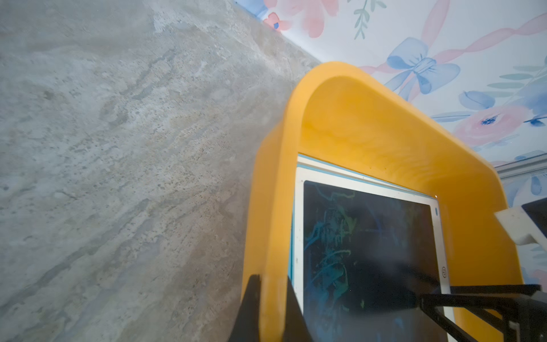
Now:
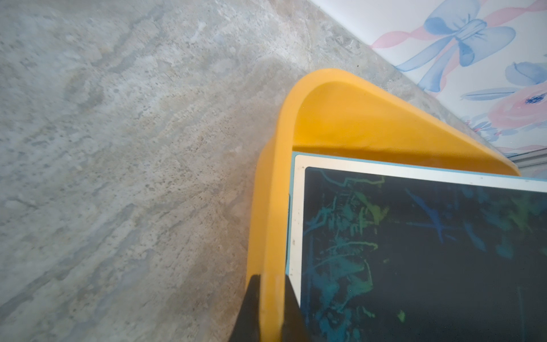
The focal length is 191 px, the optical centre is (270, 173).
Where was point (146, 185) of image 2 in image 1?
[158, 185]
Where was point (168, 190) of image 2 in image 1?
[175, 189]
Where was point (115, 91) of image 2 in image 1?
[137, 113]
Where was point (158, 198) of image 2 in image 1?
[167, 195]
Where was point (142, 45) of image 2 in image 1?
[158, 79]
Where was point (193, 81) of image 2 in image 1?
[196, 105]
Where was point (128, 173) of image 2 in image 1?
[144, 175]
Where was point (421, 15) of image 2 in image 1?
[383, 54]
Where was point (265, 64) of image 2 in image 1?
[254, 92]
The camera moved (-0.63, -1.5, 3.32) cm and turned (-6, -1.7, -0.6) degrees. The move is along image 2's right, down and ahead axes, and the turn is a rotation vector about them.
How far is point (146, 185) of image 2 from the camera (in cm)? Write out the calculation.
In image 1: (158, 185)
Lens distortion: small
Corrected for the turn = (158, 185) rotated by (6, 1.7, 0.6) degrees = (166, 164)
Parallax in y = 164 - 185 = -21 px
Pixels from centre = 164 - 173 = -9 px
Depth = (focal length * move down - pixels from centre * move ahead) / parallax = (191 * (-1.5) - (-9) * 3.32) / (-21) = (-286.5 - (-29.88)) / (-21) = -256.62 / (-21) = 12.2 cm
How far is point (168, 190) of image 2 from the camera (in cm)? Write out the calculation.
In image 1: (175, 189)
Lens distortion: small
Corrected for the turn = (175, 189) rotated by (6, 1.7, 0.6) degrees = (182, 168)
Parallax in y = 168 - 190 = -22 px
Pixels from centre = 168 - 173 = -5 px
Depth = (focal length * move down - pixels from centre * move ahead) / parallax = (191 * (-1.5) - (-5) * 3.32) / (-22) = (-286.5 - (-16.6)) / (-22) = -269.9 / (-22) = 12.3 cm
